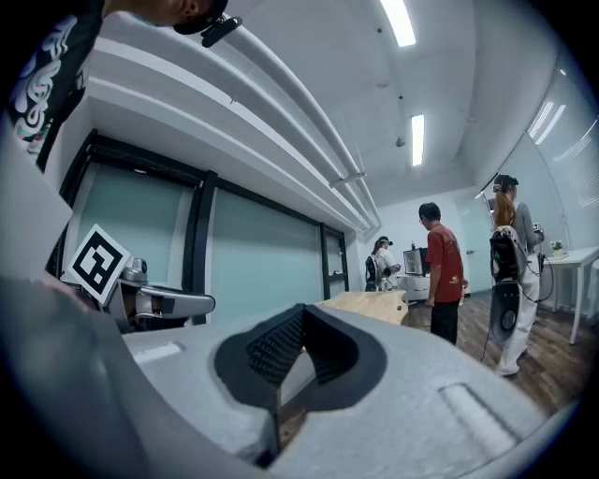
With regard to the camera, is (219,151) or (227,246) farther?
(227,246)

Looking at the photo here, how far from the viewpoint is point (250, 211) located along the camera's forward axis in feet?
4.22

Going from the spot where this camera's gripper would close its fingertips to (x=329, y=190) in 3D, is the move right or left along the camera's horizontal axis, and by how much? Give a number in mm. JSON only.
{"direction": "right", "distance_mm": 359}

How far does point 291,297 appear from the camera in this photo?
60.20 inches

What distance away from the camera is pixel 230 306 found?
0.97 meters

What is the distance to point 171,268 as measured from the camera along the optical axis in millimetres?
692

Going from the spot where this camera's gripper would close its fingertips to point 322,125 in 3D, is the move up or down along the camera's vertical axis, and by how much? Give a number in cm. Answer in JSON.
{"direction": "up", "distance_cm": 82.1}

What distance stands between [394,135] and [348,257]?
8.658 feet

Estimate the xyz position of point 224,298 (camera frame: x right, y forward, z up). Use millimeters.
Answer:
(-590, 941, -476)

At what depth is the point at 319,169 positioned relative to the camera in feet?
4.28

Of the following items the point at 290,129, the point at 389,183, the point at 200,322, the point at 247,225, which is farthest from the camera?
the point at 389,183

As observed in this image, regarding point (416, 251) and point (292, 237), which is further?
point (416, 251)

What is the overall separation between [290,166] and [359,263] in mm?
2265

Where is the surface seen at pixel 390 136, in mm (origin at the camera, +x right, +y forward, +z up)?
(1718, 2153, 1946)

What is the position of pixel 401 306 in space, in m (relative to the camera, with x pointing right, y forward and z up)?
(0.742, 0.877, -0.530)

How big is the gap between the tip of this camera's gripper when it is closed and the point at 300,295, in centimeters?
169.8

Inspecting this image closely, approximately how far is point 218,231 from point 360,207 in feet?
6.84

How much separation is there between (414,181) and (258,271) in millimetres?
4188

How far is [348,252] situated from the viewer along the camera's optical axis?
281.9 cm

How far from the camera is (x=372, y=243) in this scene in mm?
3498

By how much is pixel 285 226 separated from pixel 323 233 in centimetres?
73.8

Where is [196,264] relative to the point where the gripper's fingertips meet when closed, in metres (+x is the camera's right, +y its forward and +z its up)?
(-0.639, 0.631, -0.119)

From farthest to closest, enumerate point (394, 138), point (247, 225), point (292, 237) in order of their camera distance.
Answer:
point (394, 138), point (292, 237), point (247, 225)

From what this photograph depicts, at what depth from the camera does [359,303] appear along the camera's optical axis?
1.16 metres

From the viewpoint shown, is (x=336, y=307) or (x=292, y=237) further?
(x=292, y=237)

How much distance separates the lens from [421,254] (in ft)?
6.01

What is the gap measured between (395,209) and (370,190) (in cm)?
89.9
